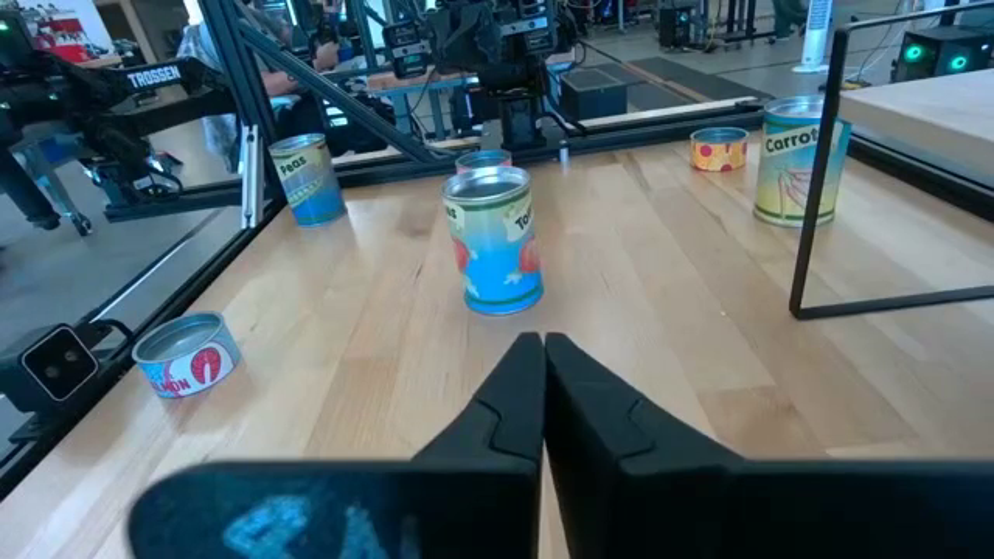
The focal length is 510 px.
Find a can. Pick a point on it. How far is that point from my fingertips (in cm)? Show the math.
Where the fingertips would meet: pixel (543, 362), depth: about 10.9 cm
Can: pixel (488, 193), depth: about 36.5 cm
Ahead = object depth - fingertip depth = 36.5 - 10.9 = 25.6 cm
Right of the fingertips: about -1.5 cm
Down from the fingertips: about -7.9 cm
Distance = sqrt(ahead^2 + right^2 + down^2) = sqrt(25.6^2 + (-1.5)^2 + (-7.9)^2) = 26.8 cm
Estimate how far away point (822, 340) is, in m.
0.315
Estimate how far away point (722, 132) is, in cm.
60.5
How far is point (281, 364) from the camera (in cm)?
38.1
